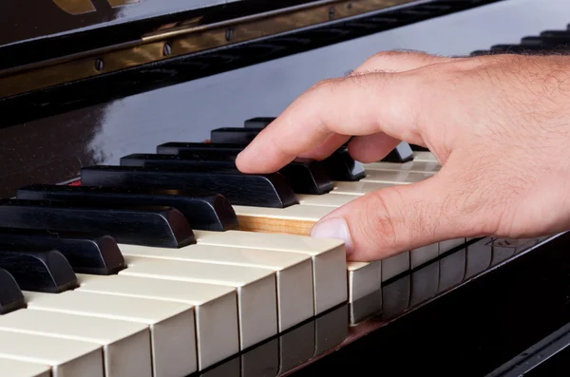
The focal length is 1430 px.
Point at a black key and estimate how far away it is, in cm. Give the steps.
Pixel: (179, 199)
Edges: (21, 188), (236, 215)
Apparent span = √((236 − 21)² + (215 − 188)²) = 217 px
Actual span ≈ 8.3 cm
Distance = focal length × actual span ÷ apparent span = 1430 × 8.3 ÷ 217 = 54.7 cm
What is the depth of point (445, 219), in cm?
52.7
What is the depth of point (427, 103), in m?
0.551
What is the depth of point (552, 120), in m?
0.546
